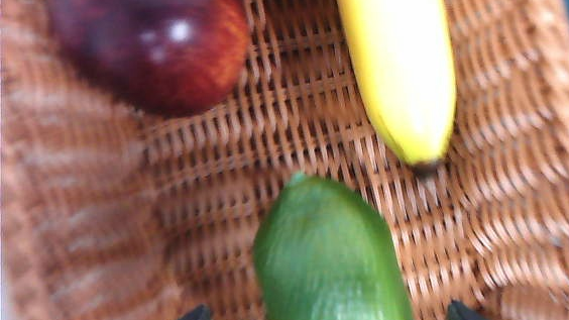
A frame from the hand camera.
### Suppose two grippers wait at opposite side edges of the image. Which one, left or right, has the shorter reach to the red apple?
left

### An arrow in the image starts at the red apple and ends at the banana. Ignoring vertical movement, which way does it point, left or right?
right

### With a dark bar growing down from the image's top, would the red apple stay uncovered longer than the dull green avocado?
no

### Should a rope on the wicker basket seen at (133, 211) be pulled leftwards to centre it in the frame?
no

### To move the banana toward the frame edge it is already nearest, should the wrist yaw left or right?
left

### If a spotlight crossed the photo starting at the right edge, would it light the wicker basket seen at (133, 211) before or after lighting the centre?
after

